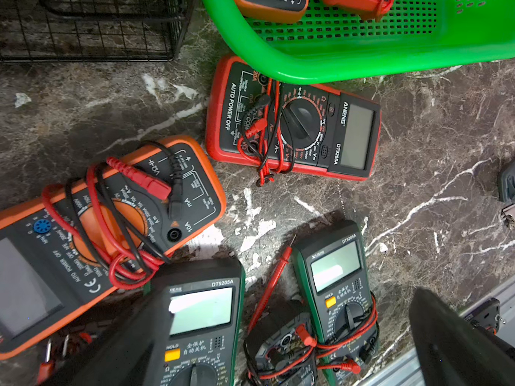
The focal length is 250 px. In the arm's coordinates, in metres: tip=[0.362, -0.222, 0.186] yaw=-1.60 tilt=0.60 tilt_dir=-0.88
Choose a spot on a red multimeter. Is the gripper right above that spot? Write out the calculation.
Red multimeter: pixel (329, 123)
Where the gripper would land: (218, 211)
Gap right in the picture ≈ 0.113 m
Gap up in the picture ≈ 0.070 m
Picture right, in the arm's axes = (cos(yaw), sin(yaw)) = (cos(-1.60), sin(-1.60)) = (-0.029, -1.000)
Picture up, in the arm's axes = (-sin(yaw), cos(yaw)) = (1.000, -0.029)
Move = gap right × picture right + gap up × picture up = 0.113 × (-0.029, -1.000) + 0.070 × (1.000, -0.029) = (0.067, -0.115) m
Goal = tip + move = (0.362, -0.222) + (0.067, -0.115) = (0.429, -0.337) m
Distance to move = √(0.067² + (-0.115)²) = 0.133 m
Lined up (within 0.02 m)? 0.133 ≥ 0.02, so no
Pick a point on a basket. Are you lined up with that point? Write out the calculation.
Basket: pixel (468, 12)
Where the gripper would land: (218, 211)
Gap right in the picture ≈ 0.320 m
Gap up in the picture ≈ 0.207 m
Picture right, in the arm's axes = (cos(yaw), sin(yaw)) = (cos(-1.60), sin(-1.60)) = (-0.029, -1.000)
Picture up, in the arm's axes = (-sin(yaw), cos(yaw)) = (1.000, -0.029)
Move = gap right × picture right + gap up × picture up = 0.320 × (-0.029, -1.000) + 0.207 × (1.000, -0.029) = (0.198, -0.326) m
Goal = tip + move = (0.362, -0.222) + (0.198, -0.326) = (0.560, -0.548) m
Distance to move = √(0.198² + (-0.326)²) = 0.381 m
Lined up (within 0.02 m)? 0.381 ≥ 0.02, so no
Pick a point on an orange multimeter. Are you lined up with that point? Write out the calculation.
Orange multimeter: pixel (21, 278)
Where the gripper would land: (218, 211)
Gap right in the picture ≈ -0.123 m
Gap up in the picture ≈ -0.026 m
Picture right, in the arm's axes = (cos(yaw), sin(yaw)) = (cos(-1.60), sin(-1.60)) = (-0.029, -1.000)
Picture up, in the arm's axes = (-sin(yaw), cos(yaw)) = (1.000, -0.029)
Move = gap right × picture right + gap up × picture up = -0.123 × (-0.029, -1.000) + (-0.026) × (1.000, -0.029) = (-0.022, 0.124) m
Goal = tip + move = (0.362, -0.222) + (-0.022, 0.124) = (0.340, -0.098) m
Distance to move = √((-0.022)² + 0.124²) = 0.126 m
Lined up (within 0.02 m)? 0.126 ≥ 0.02, so no
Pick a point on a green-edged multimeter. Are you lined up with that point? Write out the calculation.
Green-edged multimeter: pixel (329, 262)
Where the gripper would land: (218, 211)
Gap right in the picture ≈ 0.122 m
Gap up in the picture ≈ -0.074 m
Picture right, in the arm's axes = (cos(yaw), sin(yaw)) = (cos(-1.60), sin(-1.60)) = (-0.029, -1.000)
Picture up, in the arm's axes = (-sin(yaw), cos(yaw)) = (1.000, -0.029)
Move = gap right × picture right + gap up × picture up = 0.122 × (-0.029, -1.000) + (-0.074) × (1.000, -0.029) = (-0.078, -0.120) m
Goal = tip + move = (0.362, -0.222) + (-0.078, -0.120) = (0.284, -0.342) m
Distance to move = √((-0.078)² + (-0.120)²) = 0.143 m
Lined up (within 0.02 m)? 0.143 ≥ 0.02, so no
